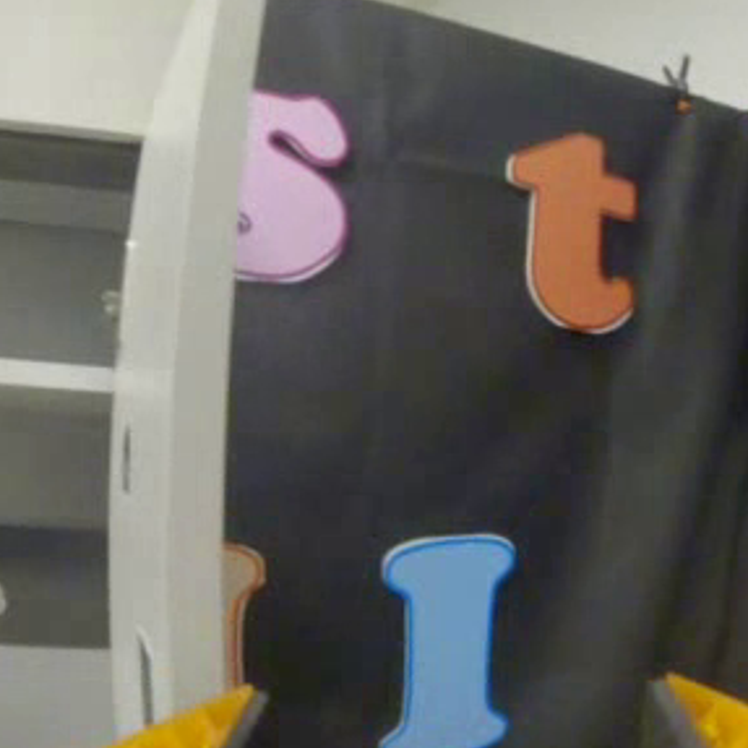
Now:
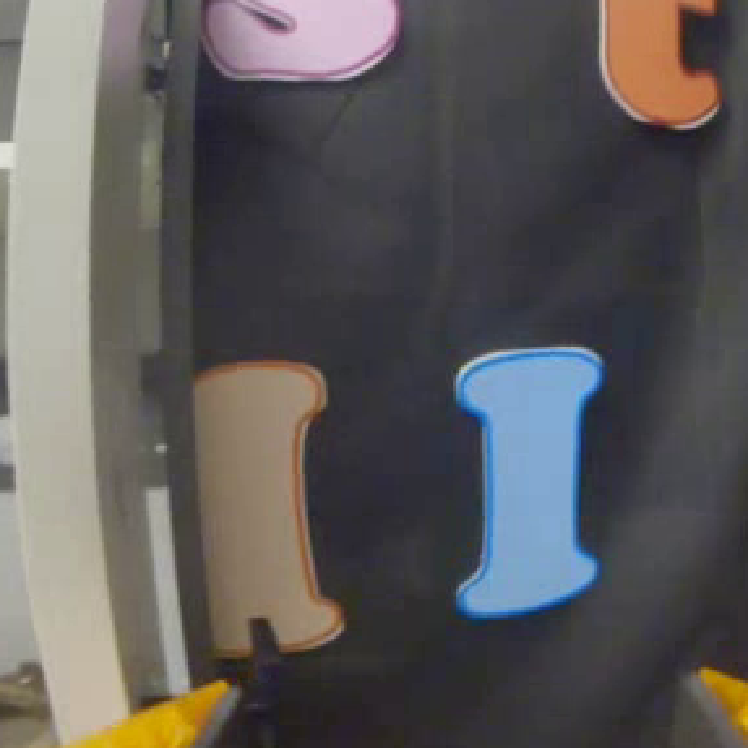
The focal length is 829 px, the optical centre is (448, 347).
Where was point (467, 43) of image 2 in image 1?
[407, 248]
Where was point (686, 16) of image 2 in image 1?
[608, 223]
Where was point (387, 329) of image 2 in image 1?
[322, 516]
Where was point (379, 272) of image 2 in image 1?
[315, 460]
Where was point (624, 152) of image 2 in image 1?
[543, 356]
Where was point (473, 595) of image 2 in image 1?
[393, 747]
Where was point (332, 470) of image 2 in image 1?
[266, 639]
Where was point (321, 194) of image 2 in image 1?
[268, 391]
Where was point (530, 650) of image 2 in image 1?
out of view
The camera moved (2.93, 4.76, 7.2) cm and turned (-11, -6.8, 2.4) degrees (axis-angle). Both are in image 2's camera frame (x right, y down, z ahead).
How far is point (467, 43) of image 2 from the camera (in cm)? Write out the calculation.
Match in image 1: (407, 248)
Lens distortion: too large to triangulate
Estimated depth ≈ 72.2 cm
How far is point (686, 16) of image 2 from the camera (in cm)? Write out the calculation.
Match in image 1: (608, 223)
Lens distortion: too large to triangulate
Estimated depth ≈ 79.7 cm
